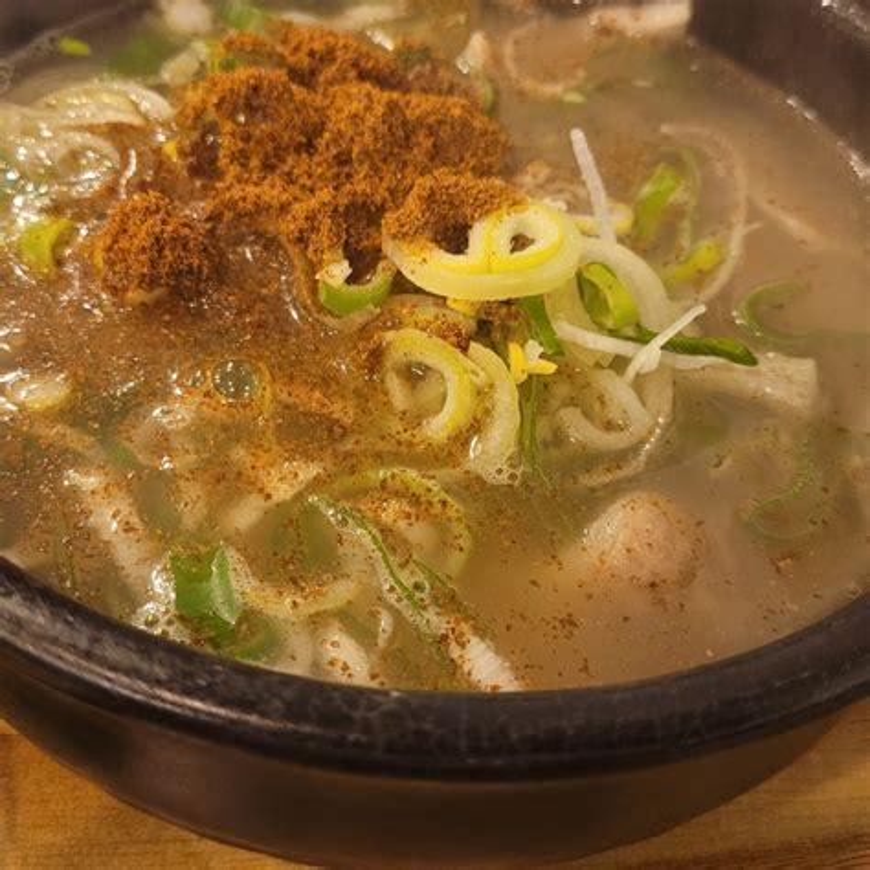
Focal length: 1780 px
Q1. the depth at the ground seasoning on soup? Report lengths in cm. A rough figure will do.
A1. 31 cm

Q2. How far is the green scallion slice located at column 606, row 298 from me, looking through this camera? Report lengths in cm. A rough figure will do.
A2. 29 cm

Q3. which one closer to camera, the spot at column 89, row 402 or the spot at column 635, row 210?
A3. The spot at column 89, row 402

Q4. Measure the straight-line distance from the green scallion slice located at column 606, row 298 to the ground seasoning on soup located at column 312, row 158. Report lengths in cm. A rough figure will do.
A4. 6 cm

